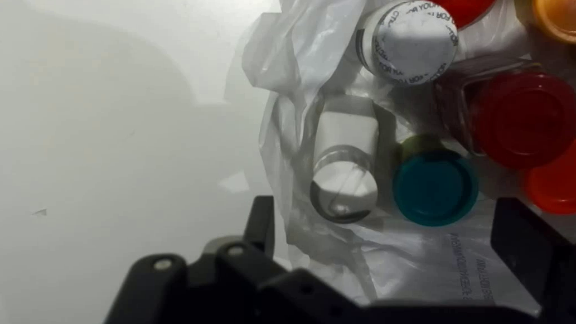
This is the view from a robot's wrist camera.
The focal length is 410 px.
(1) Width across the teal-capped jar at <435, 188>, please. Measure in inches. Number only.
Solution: 2.0
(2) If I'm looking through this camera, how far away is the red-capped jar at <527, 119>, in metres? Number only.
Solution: 0.180
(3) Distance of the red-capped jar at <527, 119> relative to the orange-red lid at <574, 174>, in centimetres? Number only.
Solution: 8.8
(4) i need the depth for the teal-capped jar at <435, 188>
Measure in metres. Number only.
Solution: 0.255
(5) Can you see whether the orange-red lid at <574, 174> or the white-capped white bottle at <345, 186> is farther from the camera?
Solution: orange-red lid
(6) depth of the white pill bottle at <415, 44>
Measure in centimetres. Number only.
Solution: 19.7
